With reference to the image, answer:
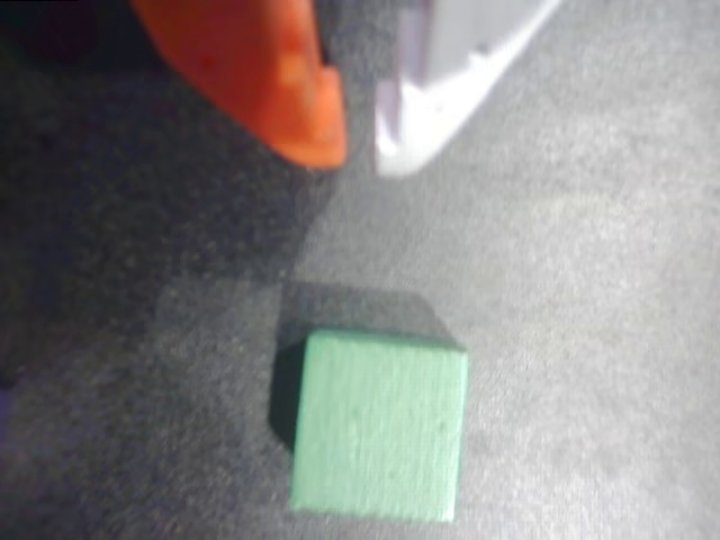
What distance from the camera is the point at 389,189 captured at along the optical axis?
0.088 meters

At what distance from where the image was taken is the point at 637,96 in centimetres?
9.0

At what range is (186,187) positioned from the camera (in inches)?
3.40

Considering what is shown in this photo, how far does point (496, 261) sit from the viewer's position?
8.8cm

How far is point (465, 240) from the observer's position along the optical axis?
88mm

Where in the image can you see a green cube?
[377, 428]

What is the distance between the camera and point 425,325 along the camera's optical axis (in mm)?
86

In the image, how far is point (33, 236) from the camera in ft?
0.282

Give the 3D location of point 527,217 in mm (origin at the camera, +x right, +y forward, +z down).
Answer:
(17, 88, -6)

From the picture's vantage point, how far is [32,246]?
8.6 cm

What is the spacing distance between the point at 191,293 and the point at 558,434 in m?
0.046

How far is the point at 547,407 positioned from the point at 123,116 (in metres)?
0.061

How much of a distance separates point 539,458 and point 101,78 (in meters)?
0.070

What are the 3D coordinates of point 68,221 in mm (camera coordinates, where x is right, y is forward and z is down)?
(-38, 86, -5)
